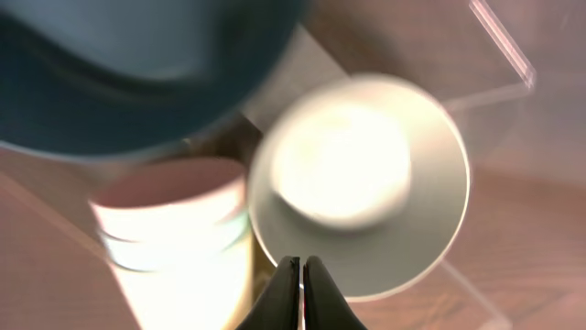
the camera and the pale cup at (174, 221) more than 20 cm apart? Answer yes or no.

no

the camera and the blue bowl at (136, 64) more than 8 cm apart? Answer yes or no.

yes

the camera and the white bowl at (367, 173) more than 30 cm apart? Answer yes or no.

no

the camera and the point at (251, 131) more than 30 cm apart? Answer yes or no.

no

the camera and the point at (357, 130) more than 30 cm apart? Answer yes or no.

no

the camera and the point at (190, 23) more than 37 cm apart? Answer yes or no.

no

